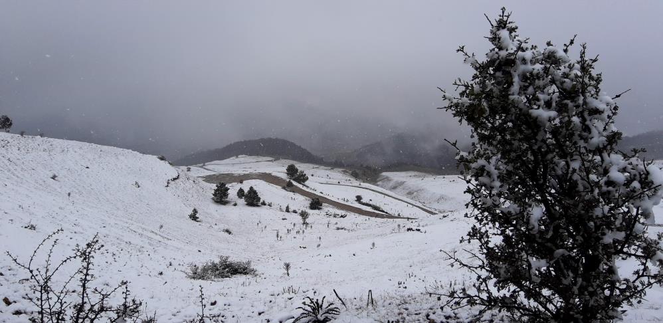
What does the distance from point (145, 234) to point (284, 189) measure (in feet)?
97.9

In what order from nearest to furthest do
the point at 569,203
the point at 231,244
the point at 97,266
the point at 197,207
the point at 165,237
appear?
the point at 569,203 < the point at 97,266 < the point at 165,237 < the point at 231,244 < the point at 197,207

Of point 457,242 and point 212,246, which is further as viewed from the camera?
point 212,246

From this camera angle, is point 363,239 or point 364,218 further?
point 364,218

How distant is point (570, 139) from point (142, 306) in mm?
10471

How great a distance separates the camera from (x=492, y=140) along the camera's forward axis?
395 centimetres

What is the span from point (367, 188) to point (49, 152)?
168 ft

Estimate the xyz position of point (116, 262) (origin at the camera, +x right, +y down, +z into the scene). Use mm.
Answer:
(-8115, 3825, 11469)

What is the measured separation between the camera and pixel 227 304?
8.80 meters

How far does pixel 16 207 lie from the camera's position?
1202 cm

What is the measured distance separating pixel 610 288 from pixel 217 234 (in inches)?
877

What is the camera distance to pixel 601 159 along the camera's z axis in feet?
11.6

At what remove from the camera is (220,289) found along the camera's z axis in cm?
1073

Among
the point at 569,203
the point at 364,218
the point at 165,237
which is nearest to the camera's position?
the point at 569,203

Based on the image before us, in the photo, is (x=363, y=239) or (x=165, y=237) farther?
(x=363, y=239)

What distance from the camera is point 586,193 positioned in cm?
345

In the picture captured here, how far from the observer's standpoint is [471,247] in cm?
1310

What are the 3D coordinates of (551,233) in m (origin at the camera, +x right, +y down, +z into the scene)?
(2.46, 0.81, 3.41)

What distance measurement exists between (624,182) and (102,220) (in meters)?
19.2

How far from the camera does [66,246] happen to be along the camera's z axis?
10.9 m

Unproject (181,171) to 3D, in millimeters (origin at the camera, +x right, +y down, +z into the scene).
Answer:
(-16492, 1060, 33438)

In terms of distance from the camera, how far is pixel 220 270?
13656 millimetres

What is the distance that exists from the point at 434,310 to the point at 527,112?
183 inches
